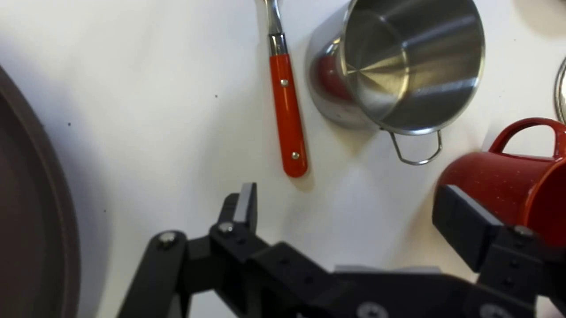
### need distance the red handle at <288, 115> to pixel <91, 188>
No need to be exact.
5 in

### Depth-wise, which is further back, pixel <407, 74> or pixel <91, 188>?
Pixel <407, 74>

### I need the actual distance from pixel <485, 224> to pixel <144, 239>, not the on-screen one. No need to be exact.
8 in

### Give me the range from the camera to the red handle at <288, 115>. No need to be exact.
9 in

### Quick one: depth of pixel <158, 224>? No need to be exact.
9 in

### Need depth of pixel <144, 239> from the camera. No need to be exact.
9 in

